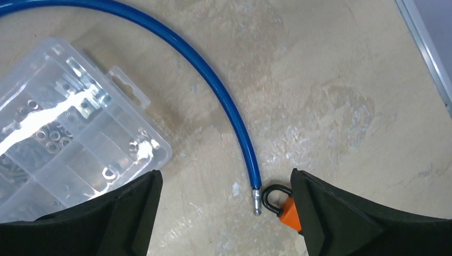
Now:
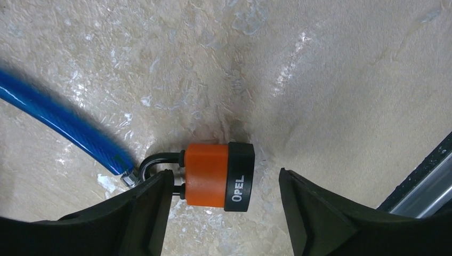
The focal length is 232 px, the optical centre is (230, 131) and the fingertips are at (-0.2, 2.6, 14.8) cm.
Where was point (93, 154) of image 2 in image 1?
[247, 160]
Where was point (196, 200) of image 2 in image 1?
[287, 221]
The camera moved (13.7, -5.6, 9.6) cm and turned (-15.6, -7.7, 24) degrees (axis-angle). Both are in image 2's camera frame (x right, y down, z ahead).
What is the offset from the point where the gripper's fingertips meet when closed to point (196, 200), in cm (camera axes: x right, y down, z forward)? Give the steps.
In image 1: (287, 221)
Lens distortion: small
With the camera's turn undone = (287, 221) rotated by (15.6, 7.7, -24) degrees = (336, 121)
Parallax in x = 336 - 196 = 140 px
Pixels from centre = 336 - 230 = 106 px
Depth = (focal length * move right - pixels from centre * move ahead) / parallax = (232 * 13.7 - 106 * 9.6) / 140 = (3178.4 - 1017.6) / 140 = 2160.8 / 140 = 15.4 cm
Right of the camera = (x - centre x) * depth / focal length = (196 - 230) * 15.4 / 232 = -2.3 cm
Down from the camera = (y - centre y) * depth / focal length = (200 - 131) * 15.4 / 232 = 4.6 cm
From the fingertips = (right, down, depth) - fingertips = (-2.3, 4.6, 15.4) - (-0.2, 2.6, 14.8) = (-2.1, 2.0, 0.6) cm
Between the fingers? maybe
